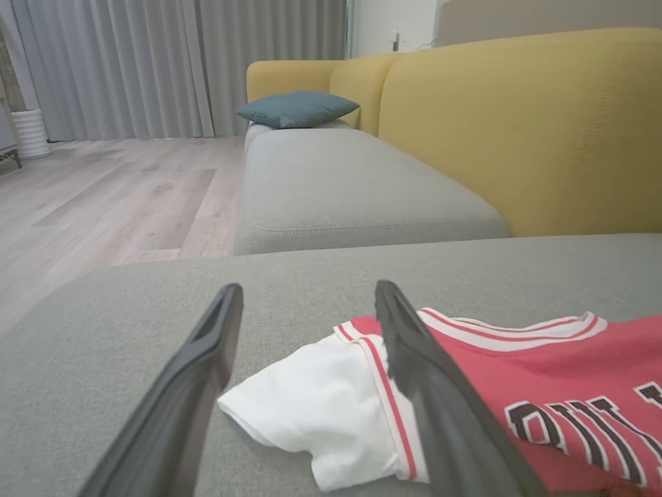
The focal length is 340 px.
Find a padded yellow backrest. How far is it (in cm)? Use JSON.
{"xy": [563, 119], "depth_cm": 59.3}
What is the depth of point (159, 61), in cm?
317.5
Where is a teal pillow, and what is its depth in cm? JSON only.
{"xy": [299, 109], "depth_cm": 161.3}
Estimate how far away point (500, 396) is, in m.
0.194
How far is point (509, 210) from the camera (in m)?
0.737
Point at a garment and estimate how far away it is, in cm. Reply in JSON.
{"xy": [615, 397], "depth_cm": 19.6}
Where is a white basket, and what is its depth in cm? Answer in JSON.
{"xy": [27, 119], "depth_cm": 257.7}
